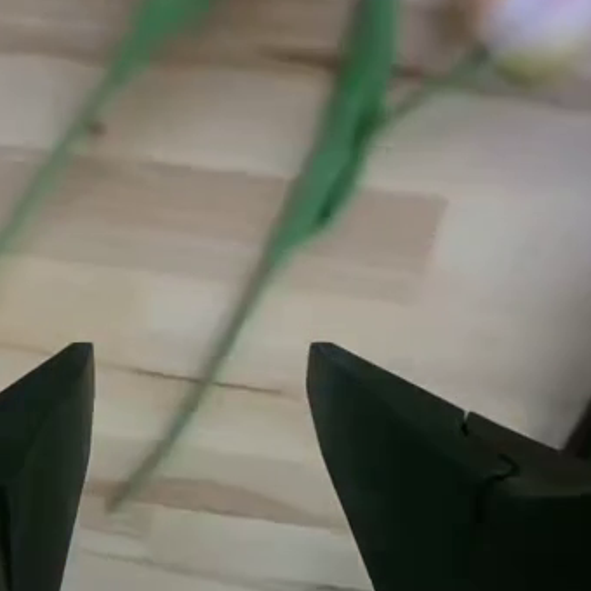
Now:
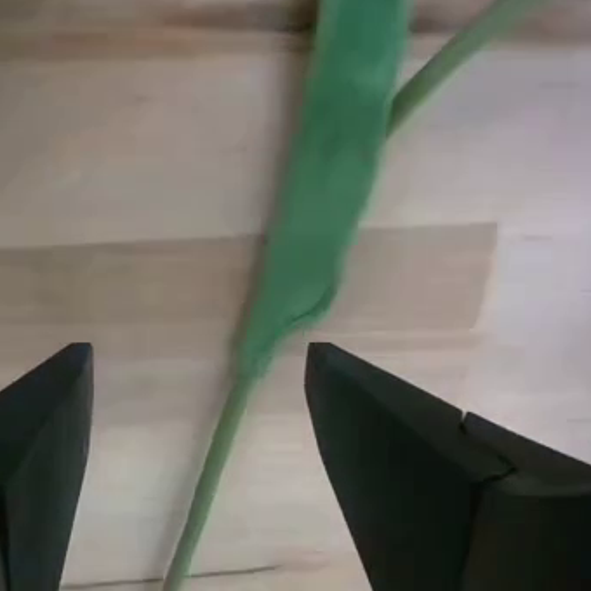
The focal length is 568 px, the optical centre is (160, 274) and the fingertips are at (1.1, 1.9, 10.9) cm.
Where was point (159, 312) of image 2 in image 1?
[226, 212]
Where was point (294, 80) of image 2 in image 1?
[331, 95]
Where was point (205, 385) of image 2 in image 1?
[245, 262]
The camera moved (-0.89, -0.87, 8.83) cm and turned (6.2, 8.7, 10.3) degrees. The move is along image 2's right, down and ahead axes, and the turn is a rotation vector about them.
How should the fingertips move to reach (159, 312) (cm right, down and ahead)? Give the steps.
Same point in image 1: (226, 212)
Lens distortion: small
Corrected for the turn = (226, 212) rotated by (-6.2, -8.7, -10.3) degrees = (133, 271)
Shift in y = 271 - 312 = -41 px
Pixels from centre = 271 - 274 = -3 px
Depth = (focal length × move down - pixels from centre × move ahead) / shift = (568 × (-0.87) - (-3) × 8.83) / (-41) = (-494.16 - (-26.49)) / (-41) = -467.67 / (-41) = 11.4 cm
Right of the camera = (x - centre x) × depth / focal length = (159 - 160) × 11.4 / 568 = 0.0 cm
Down from the camera = (y - centre y) × depth / focal length = (312 - 274) × 11.4 / 568 = 0.8 cm
Offset = (right, down, depth) - fingertips = (0.0, 0.8, 11.4) - (1.1, 1.9, 10.9) = (-1.1, -1.1, 0.5) cm
Would closing now pinch that exact spot? maybe
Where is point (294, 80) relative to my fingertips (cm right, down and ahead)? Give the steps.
Same point in image 1: (331, 95)
Lens distortion: small
Corrected for the turn = (331, 95) rotated by (-6.2, -8.7, -10.3) degrees = (210, 146)
Shift in x = 210 - 294 = -84 px
Pixels from centre = 210 - 160 = 50 px
Depth = (focal length × move right - pixels from centre × move ahead) / shift = (568 × (-0.89) - 50 × 8.83) / (-84) = (-505.52 - 441.5) / (-84) = -947.02 / (-84) = 11.3 cm
Right of the camera = (x - centre x) × depth / focal length = (294 - 160) × 11.3 / 568 = 2.7 cm
Down from the camera = (y - centre y) × depth / focal length = (80 - 274) × 11.3 / 568 = -3.9 cm
Offset = (right, down, depth) - fingertips = (2.7, -3.9, 11.3) - (1.1, 1.9, 10.9) = (1.6, -5.8, 0.4) cm
Would closing now pinch that exact spot? no
